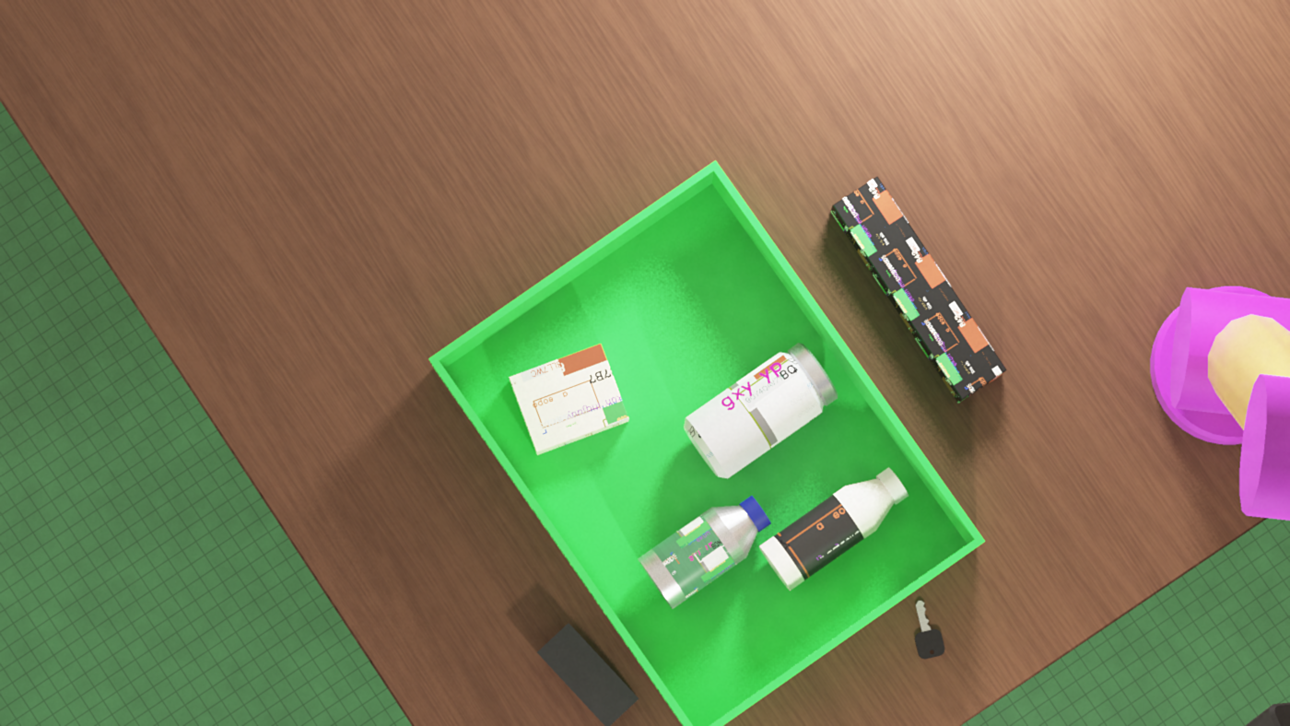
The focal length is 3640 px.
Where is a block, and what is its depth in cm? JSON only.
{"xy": [588, 675], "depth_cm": 314.1}
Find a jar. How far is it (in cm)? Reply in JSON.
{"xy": [760, 410], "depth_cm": 312.2}
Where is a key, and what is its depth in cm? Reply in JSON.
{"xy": [928, 637], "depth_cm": 316.6}
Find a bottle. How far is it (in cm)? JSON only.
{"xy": [832, 528], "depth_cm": 312.9}
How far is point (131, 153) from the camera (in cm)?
321.2
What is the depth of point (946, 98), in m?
3.218
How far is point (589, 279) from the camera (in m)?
3.198
